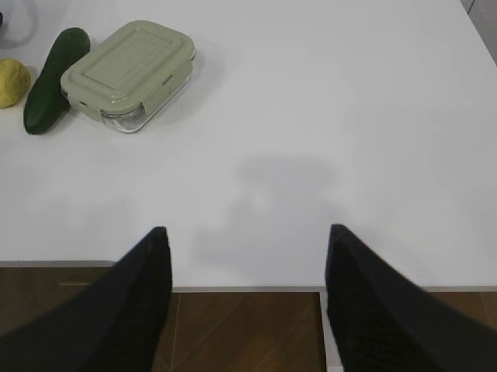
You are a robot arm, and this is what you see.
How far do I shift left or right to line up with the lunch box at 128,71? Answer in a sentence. With respect to the gripper tips, the lateral displacement of the lunch box at 128,71 is 12.1cm to the left.
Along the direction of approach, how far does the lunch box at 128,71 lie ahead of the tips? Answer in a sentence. The approach-axis offset between the TCP and the lunch box at 128,71 is 32.3cm.
